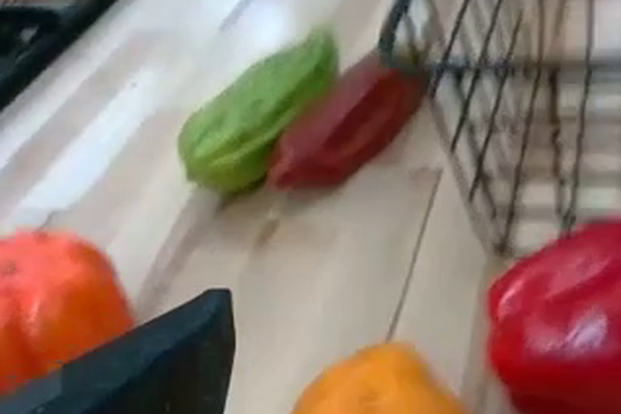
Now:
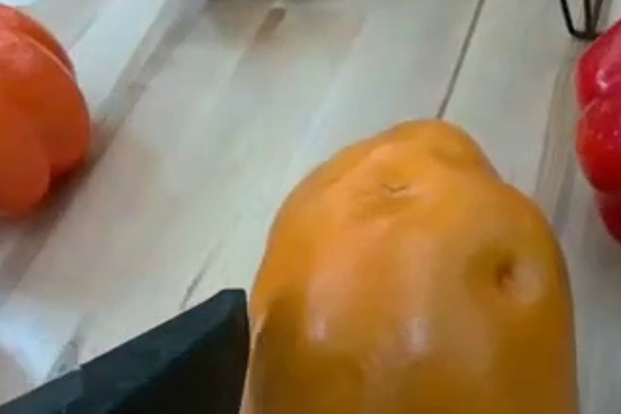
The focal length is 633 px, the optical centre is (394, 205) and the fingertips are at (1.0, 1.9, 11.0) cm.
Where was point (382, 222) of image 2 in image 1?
out of view
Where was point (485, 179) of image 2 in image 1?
[426, 389]
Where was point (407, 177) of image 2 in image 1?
[379, 390]
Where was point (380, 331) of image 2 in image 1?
out of view
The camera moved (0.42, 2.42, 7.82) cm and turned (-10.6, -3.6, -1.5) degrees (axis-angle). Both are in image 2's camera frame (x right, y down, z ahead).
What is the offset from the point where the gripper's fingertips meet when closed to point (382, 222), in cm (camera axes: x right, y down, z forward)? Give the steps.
Match in image 1: out of view, so can't triangulate
Estimated depth ~ 10.7 cm
Right of the camera = (x - centre x) * depth / focal length = (382 - 394) * 10.7 / 633 = -0.2 cm
Down from the camera = (y - centre y) * depth / focal length = (222 - 205) * 10.7 / 633 = 0.3 cm
Offset = (right, down, depth) - fingertips = (-0.2, 0.3, 10.7) - (1.0, 1.9, 11.0) = (-1.2, -1.6, -0.3) cm
Would the fingertips close on that exact spot? maybe
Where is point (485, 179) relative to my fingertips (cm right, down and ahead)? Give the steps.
Match in image 1: (426, 389)
Lens distortion: small
With the camera's turn undone = (426, 389) rotated by (10.6, 3.6, 1.5) degrees = (461, 269)
Disparity in y = 269 - 179 = 90 px
Pixels from centre = 269 - 205 = 64 px
Depth = (focal length * move down - pixels from centre * move ahead) / disparity = (633 * 2.42 - 64 * 7.82) / 90 = (1531.86 - 500.48) / 90 = 1031.38 / 90 = 11.5 cm
Right of the camera = (x - centre x) * depth / focal length = (485 - 394) * 11.5 / 633 = 1.7 cm
Down from the camera = (y - centre y) * depth / focal length = (179 - 205) * 11.5 / 633 = -0.5 cm
Offset = (right, down, depth) - fingertips = (1.7, -0.5, 11.5) - (1.0, 1.9, 11.0) = (0.7, -2.4, 0.5) cm
Would the fingertips close on that exact spot? no
